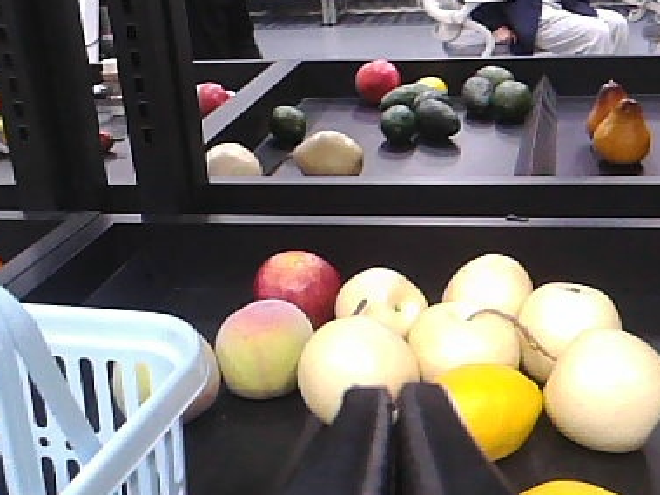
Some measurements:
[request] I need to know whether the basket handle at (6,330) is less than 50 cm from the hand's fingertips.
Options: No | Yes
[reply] Yes
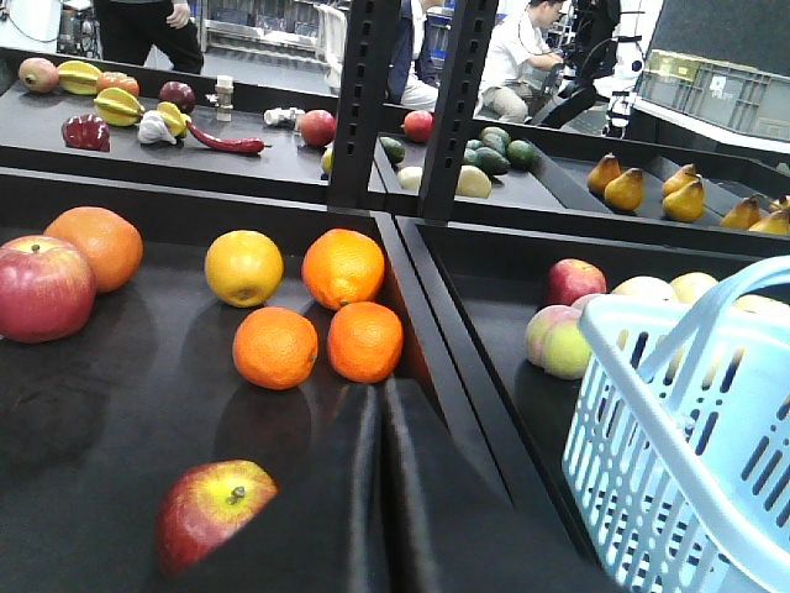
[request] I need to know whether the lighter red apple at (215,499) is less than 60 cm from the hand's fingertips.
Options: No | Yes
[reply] Yes
